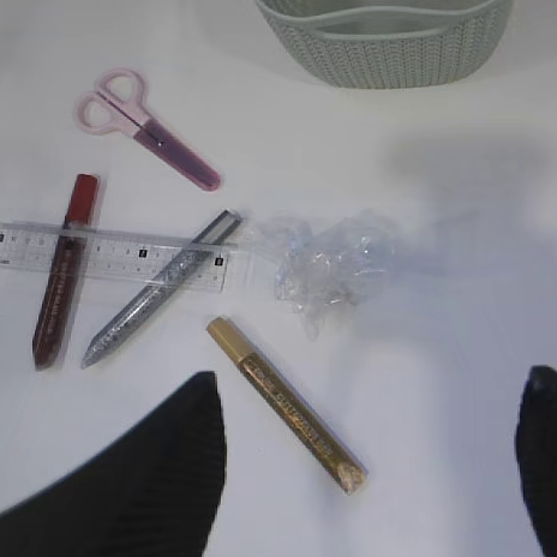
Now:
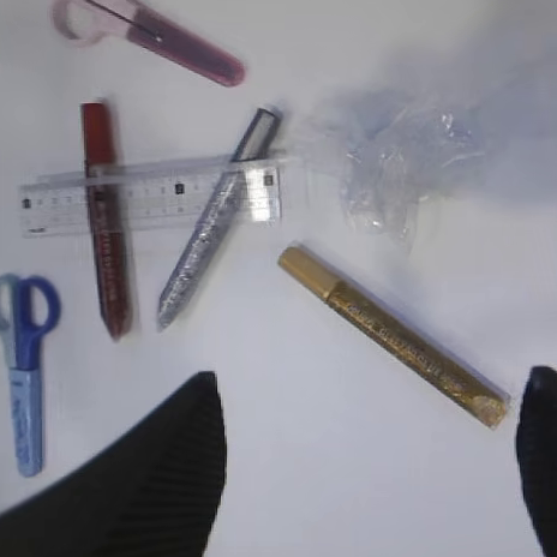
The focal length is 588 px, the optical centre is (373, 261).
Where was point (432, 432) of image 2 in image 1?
[299, 493]
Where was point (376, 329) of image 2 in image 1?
[274, 394]
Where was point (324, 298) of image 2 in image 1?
[238, 362]
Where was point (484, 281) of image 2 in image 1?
[366, 372]
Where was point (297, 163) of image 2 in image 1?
[243, 256]
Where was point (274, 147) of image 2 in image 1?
[228, 241]
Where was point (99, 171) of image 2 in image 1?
[73, 226]
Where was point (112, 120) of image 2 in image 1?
[99, 192]
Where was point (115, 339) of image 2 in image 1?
[38, 369]
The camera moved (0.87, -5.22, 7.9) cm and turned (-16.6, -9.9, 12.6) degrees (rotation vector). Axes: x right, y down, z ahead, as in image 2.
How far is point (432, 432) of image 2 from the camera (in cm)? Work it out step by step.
Same point in image 1: (299, 493)
Lens distortion: small
Corrected for the turn = (299, 493) rotated by (16.6, 9.9, -12.6) degrees = (433, 311)
Disparity in y = 311 - 432 = -121 px
Pixels from centre = 311 - 261 = 50 px
Depth = (focal length * move down - pixels from centre * move ahead) / disparity = (588 * (-5.22) - 50 * 7.9) / (-121) = (-3069.36 - 395) / (-121) = -3464.36 / (-121) = 28.6 cm
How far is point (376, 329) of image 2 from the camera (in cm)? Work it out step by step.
Same point in image 1: (274, 394)
Lens distortion: small
Corrected for the turn = (274, 394) rotated by (16.6, 9.9, -12.6) degrees = (389, 228)
Disparity in y = 228 - 329 = -101 px
Pixels from centre = 228 - 261 = -33 px
Depth = (focal length * move down - pixels from centre * move ahead) / disparity = (588 * (-5.22) - (-33) * 7.9) / (-101) = (-3069.36 - (-260.7)) / (-101) = -2808.66 / (-101) = 27.8 cm
